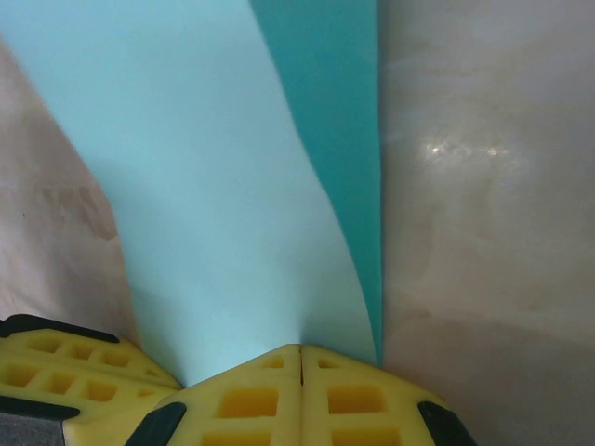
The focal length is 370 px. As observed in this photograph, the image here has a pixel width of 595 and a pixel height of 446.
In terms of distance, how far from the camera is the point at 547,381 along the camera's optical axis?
0.062 metres

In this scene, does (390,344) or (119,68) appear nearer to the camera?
(390,344)

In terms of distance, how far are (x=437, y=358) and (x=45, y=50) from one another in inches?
6.49

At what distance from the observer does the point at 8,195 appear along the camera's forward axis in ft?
0.630

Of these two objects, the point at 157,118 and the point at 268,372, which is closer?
the point at 268,372

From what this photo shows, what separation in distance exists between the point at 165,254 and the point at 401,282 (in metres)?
0.078

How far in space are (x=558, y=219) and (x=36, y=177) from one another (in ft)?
0.640

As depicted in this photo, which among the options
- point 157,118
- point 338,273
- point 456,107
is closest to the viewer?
point 456,107

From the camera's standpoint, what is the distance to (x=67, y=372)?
119 mm

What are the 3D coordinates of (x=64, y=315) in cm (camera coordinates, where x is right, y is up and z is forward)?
(-11.9, -4.5, 18.5)

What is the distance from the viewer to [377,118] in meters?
0.069

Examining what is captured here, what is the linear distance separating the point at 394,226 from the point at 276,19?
0.048 metres

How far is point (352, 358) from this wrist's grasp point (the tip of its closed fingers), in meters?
0.015

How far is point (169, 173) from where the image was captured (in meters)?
0.107

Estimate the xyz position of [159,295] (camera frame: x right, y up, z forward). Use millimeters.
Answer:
(-48, -24, 127)

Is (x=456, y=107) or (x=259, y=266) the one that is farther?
(x=259, y=266)

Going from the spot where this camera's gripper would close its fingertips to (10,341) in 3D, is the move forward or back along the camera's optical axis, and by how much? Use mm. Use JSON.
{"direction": "forward", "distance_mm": 30}

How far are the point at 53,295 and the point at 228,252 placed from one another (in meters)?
0.141

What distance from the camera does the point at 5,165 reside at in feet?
0.607

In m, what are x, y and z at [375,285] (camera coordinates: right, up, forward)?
(0.016, -0.012, 0.077)

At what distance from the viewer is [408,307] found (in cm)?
7.4

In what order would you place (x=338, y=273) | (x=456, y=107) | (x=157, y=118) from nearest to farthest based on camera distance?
1. (x=456, y=107)
2. (x=338, y=273)
3. (x=157, y=118)

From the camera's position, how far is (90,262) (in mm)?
154

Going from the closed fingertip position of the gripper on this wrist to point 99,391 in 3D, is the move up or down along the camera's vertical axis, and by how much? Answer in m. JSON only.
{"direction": "down", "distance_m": 0.020}

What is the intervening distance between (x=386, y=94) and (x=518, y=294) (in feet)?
0.138

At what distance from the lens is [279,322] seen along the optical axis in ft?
0.312

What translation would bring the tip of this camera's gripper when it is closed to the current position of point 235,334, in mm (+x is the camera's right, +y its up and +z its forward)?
(-19, 4, 13)
